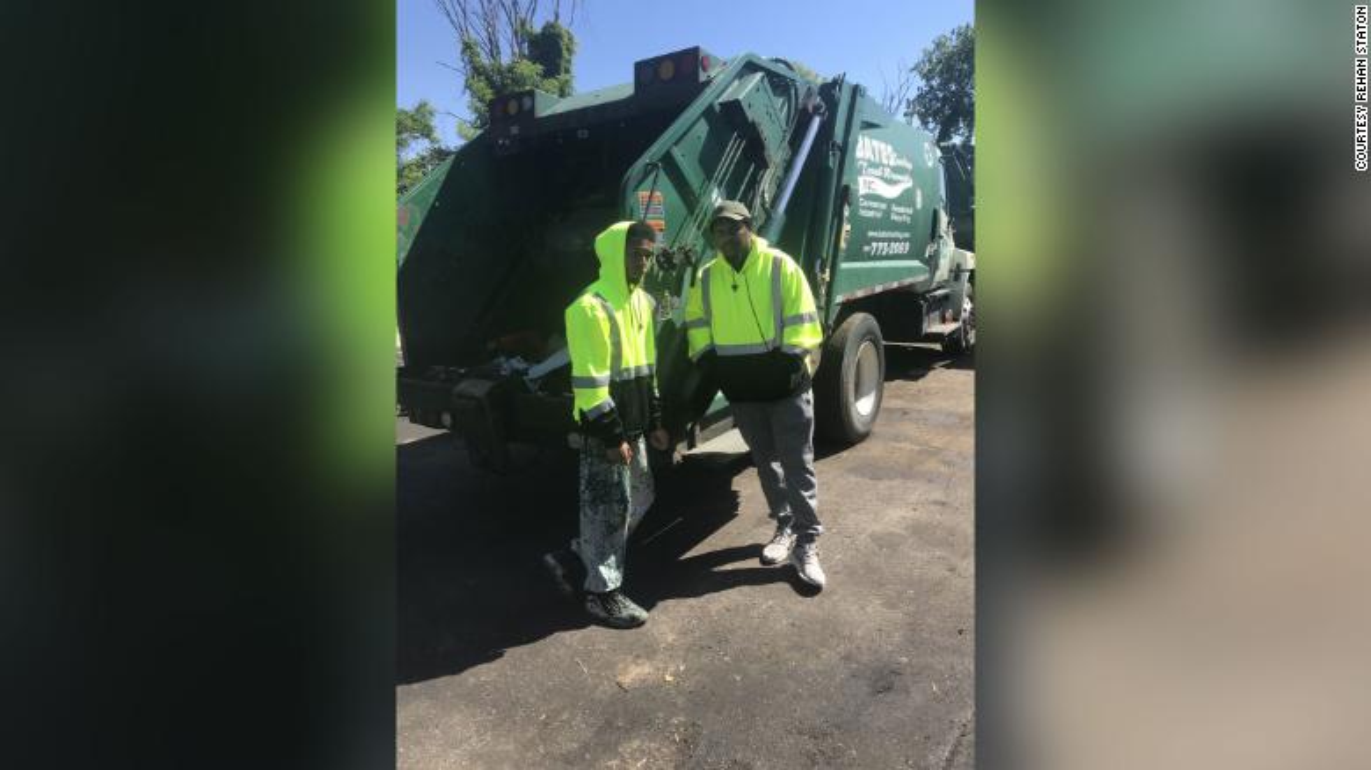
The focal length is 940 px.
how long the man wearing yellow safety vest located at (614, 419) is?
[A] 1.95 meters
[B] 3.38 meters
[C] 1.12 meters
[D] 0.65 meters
A
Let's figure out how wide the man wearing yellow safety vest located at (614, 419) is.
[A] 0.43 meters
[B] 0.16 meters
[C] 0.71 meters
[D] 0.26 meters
A
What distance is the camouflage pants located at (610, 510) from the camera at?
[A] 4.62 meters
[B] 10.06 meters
A
